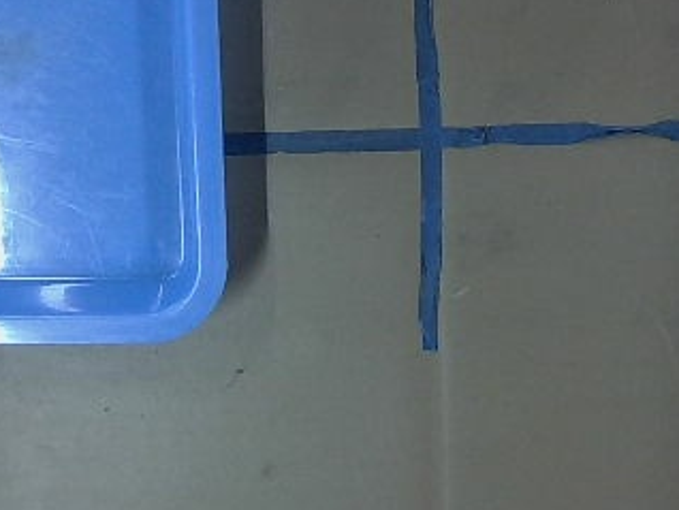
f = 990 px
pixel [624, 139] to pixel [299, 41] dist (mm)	156
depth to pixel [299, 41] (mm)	451
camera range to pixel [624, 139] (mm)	452
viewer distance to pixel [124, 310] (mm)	457
